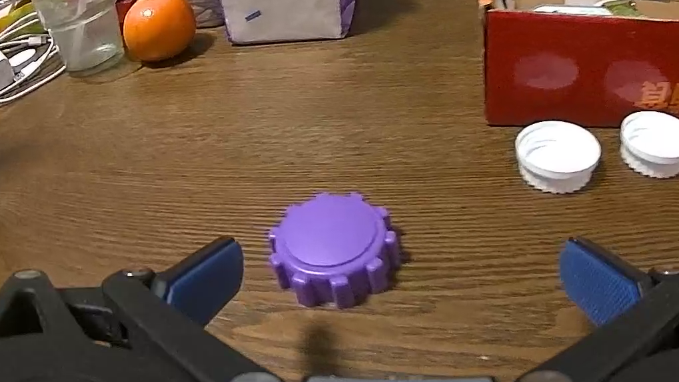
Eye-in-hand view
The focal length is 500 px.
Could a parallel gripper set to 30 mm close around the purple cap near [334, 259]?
no
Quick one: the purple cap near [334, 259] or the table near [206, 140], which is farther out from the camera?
the table
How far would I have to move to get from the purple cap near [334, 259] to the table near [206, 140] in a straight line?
5.7 in
